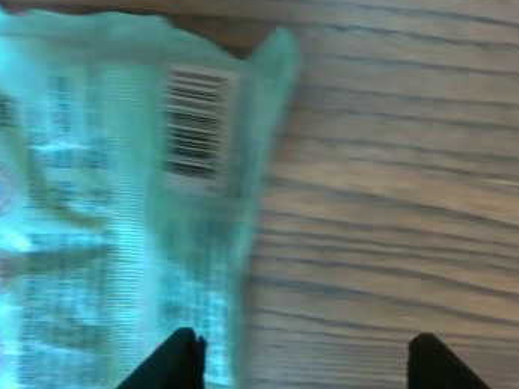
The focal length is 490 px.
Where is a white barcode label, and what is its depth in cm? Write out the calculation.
Location: (201, 88)
Endpoints: (187, 191), (204, 68)
Span in the image = √((204 - 187)² + (191 - 68)²) = 124 px
Real span ≈ 3.0 cm
Distance = focal length · real span / span in the image = 490 · 3.0 / 124 = 11.9 cm
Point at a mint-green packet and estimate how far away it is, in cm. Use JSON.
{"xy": [107, 121], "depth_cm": 11.4}
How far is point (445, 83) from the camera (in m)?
0.139
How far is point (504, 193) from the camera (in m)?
0.150
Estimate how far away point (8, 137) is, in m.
0.115
